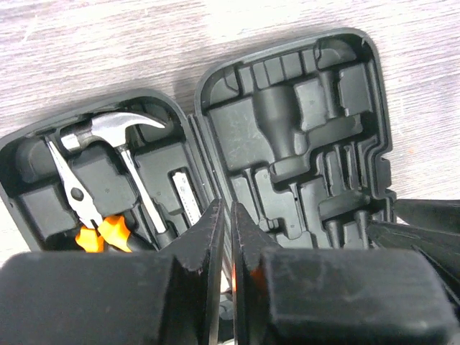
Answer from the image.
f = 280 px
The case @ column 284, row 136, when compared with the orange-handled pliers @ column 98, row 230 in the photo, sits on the right.
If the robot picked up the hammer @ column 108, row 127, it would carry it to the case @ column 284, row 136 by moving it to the right in the frame.
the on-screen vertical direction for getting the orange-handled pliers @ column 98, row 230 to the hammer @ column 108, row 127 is up
